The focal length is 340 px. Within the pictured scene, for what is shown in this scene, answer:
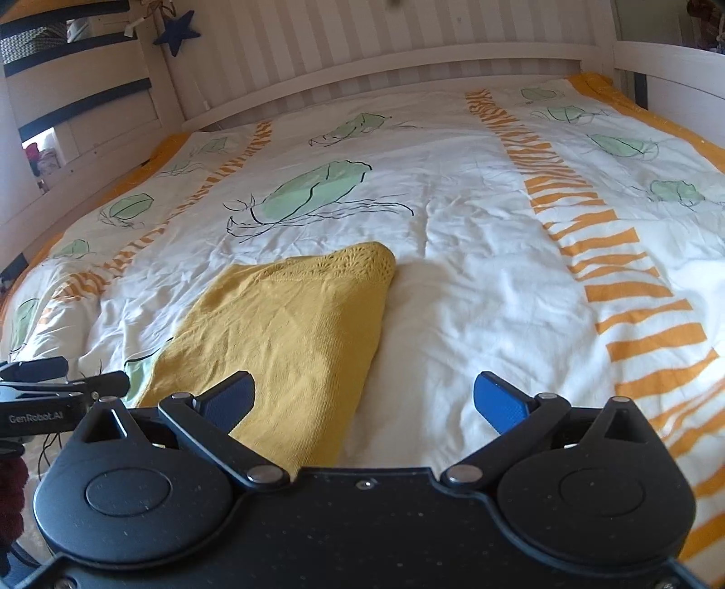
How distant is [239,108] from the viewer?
1.184 m

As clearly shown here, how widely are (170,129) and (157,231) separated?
888 mm

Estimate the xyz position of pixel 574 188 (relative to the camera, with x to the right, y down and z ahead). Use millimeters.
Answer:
(260, -136, 350)

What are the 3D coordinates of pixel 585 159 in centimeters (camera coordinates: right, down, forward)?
(36.0, -22.8, 43.6)

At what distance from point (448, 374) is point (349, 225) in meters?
0.277

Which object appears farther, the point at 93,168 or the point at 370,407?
the point at 93,168

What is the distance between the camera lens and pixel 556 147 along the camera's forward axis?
498 millimetres

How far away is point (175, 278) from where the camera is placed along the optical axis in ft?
1.478

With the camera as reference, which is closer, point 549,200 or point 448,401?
point 448,401

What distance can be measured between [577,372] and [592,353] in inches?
0.76

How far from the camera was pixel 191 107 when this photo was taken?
4.000ft

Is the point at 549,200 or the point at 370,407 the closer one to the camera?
the point at 370,407

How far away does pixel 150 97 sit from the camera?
3.426 feet

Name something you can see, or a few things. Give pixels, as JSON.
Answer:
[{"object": "blue star", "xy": [177, 31]}]

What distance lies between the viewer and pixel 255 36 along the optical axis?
1.002 metres

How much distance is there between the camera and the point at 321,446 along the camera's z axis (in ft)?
0.551

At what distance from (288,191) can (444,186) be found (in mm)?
321

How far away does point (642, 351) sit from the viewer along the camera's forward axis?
0.558ft
